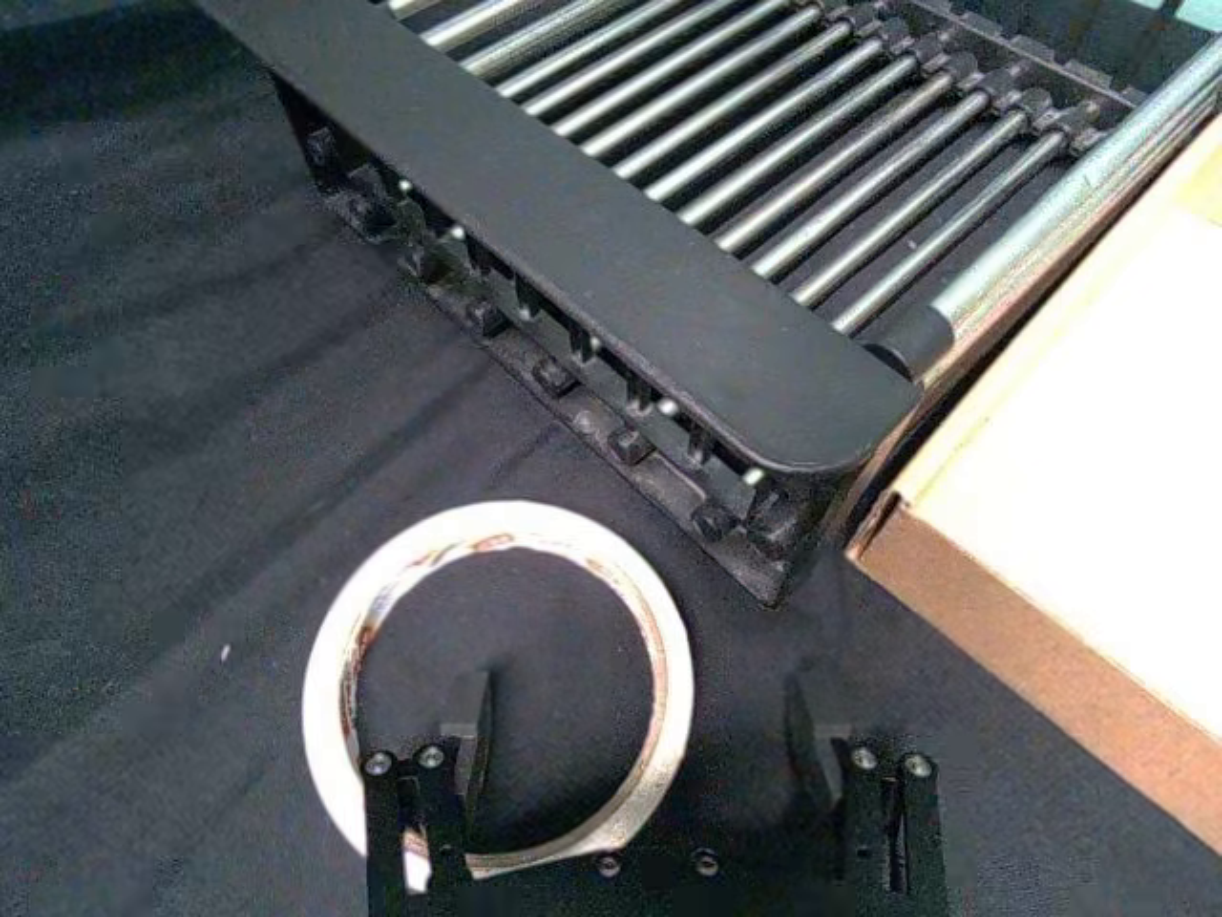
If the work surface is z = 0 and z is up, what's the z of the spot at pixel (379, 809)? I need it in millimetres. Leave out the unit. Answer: 47
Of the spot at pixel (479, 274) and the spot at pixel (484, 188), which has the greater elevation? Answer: spot at pixel (484, 188)
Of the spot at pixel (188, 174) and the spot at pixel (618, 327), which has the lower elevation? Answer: spot at pixel (188, 174)
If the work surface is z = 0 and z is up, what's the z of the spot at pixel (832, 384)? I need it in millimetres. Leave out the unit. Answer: 88
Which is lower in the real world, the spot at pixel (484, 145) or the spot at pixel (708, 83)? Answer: spot at pixel (708, 83)
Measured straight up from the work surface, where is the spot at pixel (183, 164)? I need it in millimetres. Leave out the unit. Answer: 0
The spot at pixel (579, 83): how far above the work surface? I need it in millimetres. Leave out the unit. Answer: 16
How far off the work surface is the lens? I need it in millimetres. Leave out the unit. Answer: 188
